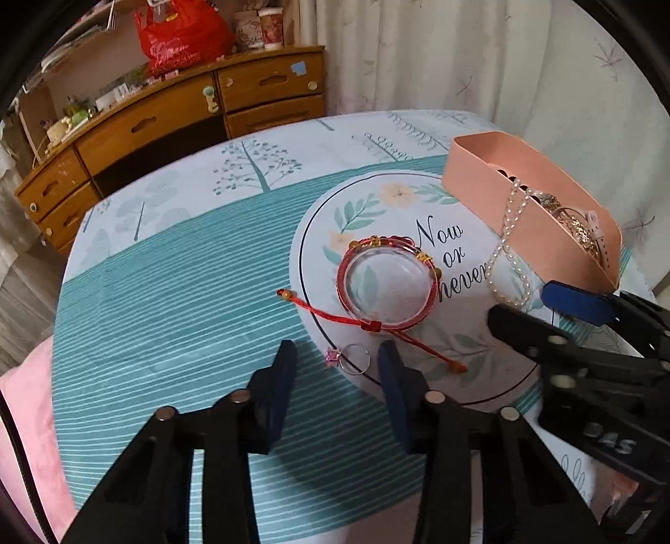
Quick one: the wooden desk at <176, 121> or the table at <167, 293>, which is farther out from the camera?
The wooden desk

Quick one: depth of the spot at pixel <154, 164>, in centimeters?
Around 60.9 centimetres

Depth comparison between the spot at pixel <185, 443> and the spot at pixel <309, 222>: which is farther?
The spot at pixel <309, 222>

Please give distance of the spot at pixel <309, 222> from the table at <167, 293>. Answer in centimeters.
Around 11.2 centimetres

